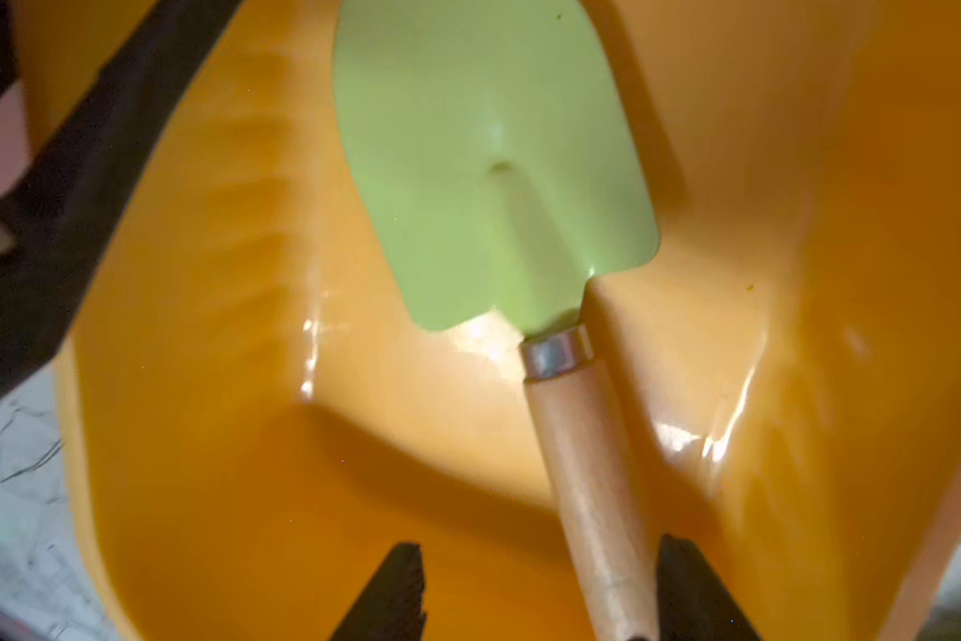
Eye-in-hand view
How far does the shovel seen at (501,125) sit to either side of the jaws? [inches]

left by 0.4 in

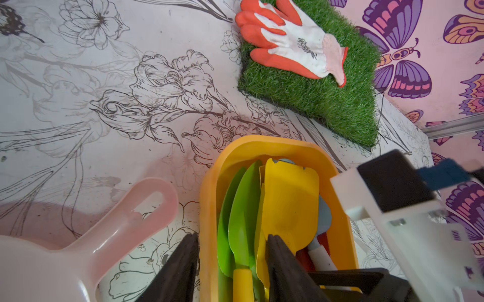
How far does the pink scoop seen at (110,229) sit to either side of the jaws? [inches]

left by 3.4 in

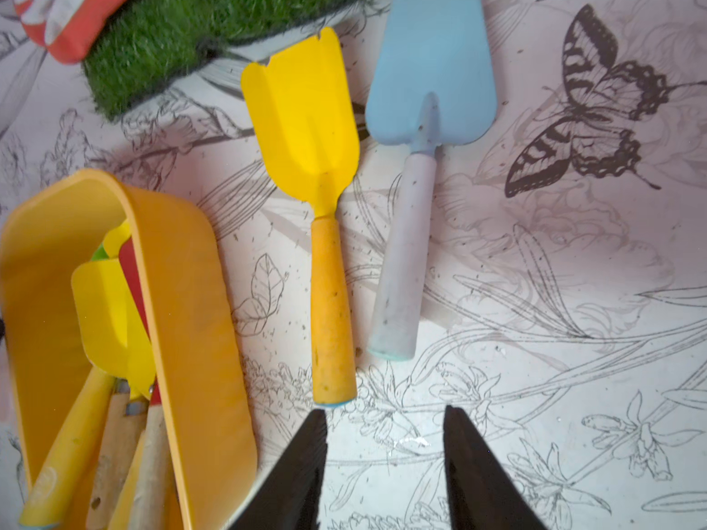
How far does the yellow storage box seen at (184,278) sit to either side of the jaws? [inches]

left by 5.1 in

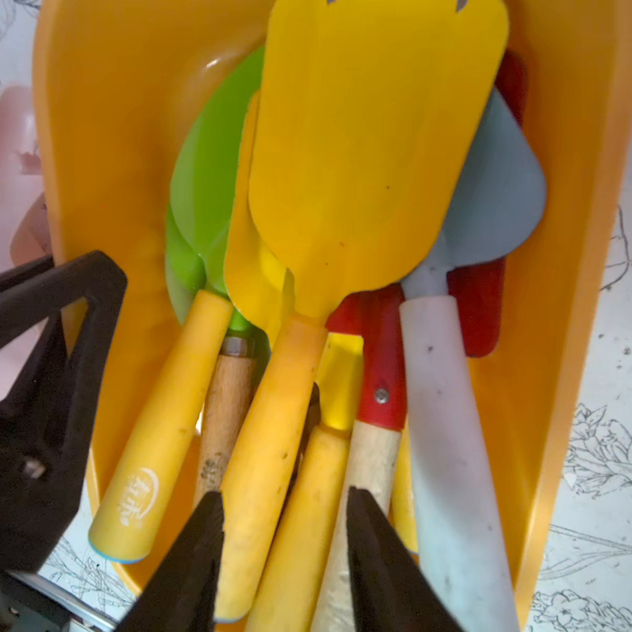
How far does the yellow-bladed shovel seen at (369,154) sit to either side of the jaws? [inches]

right by 0.9 in

